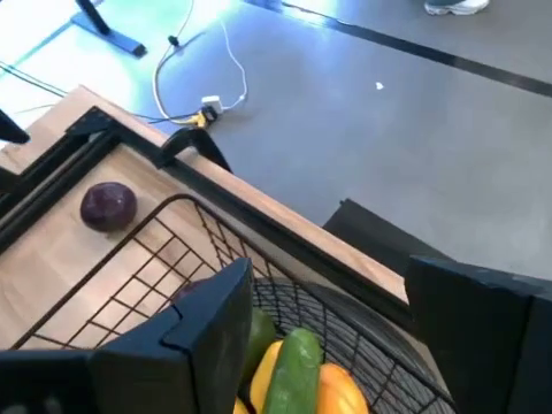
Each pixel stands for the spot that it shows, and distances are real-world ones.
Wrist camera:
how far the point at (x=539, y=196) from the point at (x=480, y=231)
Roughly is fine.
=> Measured in 3D, the distance from the point at (x=539, y=196) to the point at (x=480, y=231) is 26 centimetres.
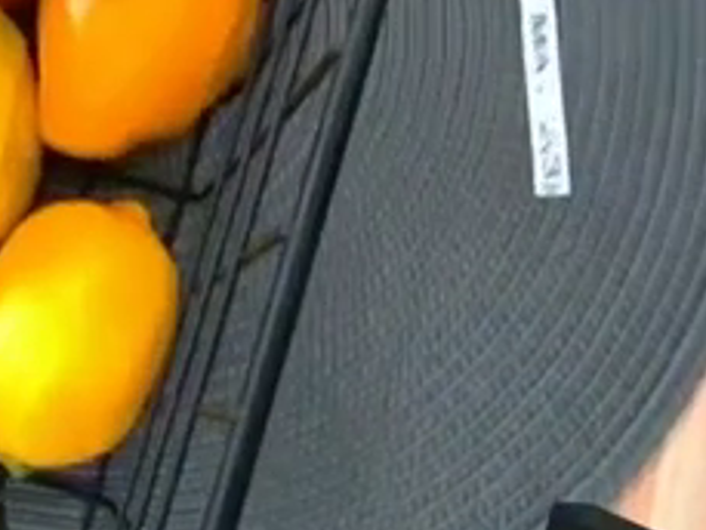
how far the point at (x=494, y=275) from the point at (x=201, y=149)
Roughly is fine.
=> Measured in 3D, the distance from the point at (x=494, y=275) to the point at (x=201, y=149) is 9 centimetres.
